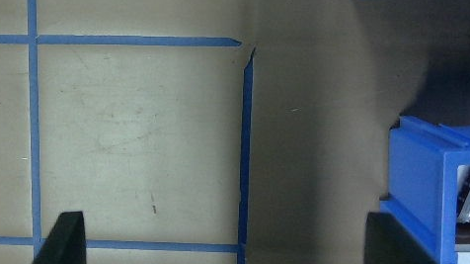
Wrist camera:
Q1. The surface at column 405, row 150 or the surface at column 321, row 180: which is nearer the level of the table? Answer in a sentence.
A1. It's the surface at column 321, row 180.

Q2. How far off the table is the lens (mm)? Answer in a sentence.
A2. It's 502 millimeters up.

